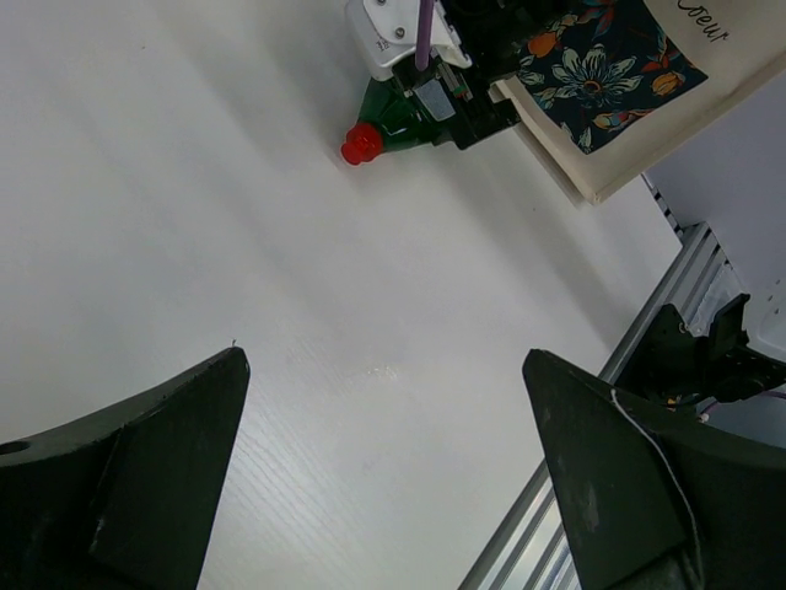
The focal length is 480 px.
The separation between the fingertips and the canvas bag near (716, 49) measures 44.0 cm.
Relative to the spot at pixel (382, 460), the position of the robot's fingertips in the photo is higher.
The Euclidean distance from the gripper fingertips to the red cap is 27.5 cm.
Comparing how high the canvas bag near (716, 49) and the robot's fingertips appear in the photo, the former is higher.
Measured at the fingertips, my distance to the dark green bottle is 29.9 cm.
